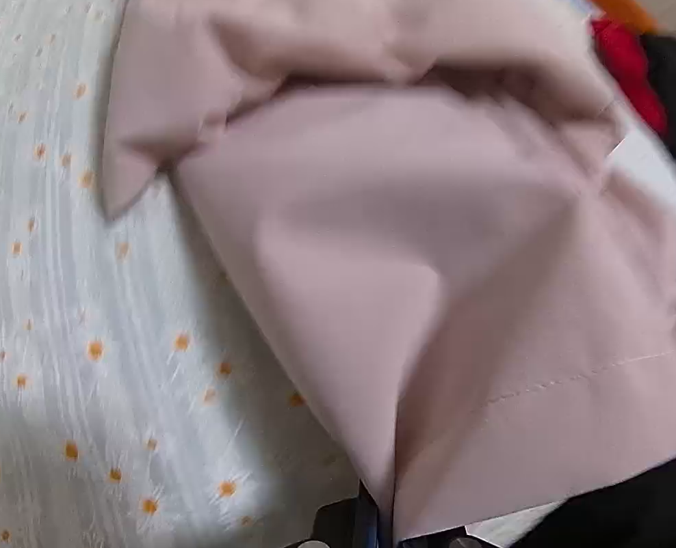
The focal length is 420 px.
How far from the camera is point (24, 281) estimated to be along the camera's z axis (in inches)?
5.79

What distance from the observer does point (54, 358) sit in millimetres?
141

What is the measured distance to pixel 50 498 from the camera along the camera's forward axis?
0.391 feet

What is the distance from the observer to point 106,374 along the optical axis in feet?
0.479

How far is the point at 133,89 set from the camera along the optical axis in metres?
0.165

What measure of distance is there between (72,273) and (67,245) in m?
0.014

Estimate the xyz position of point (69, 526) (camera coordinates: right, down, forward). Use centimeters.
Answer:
(-11.0, 9.0, 11.8)

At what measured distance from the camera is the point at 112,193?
0.163 metres

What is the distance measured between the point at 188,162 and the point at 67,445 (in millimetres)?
127

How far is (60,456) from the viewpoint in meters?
0.127

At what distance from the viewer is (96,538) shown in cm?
12.0

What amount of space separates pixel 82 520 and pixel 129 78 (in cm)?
19.1

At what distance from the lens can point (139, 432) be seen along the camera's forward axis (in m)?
0.142

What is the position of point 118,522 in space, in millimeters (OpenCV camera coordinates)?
(-90, 91, 127)

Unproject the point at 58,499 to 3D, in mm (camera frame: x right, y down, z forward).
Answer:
(-114, 79, 120)
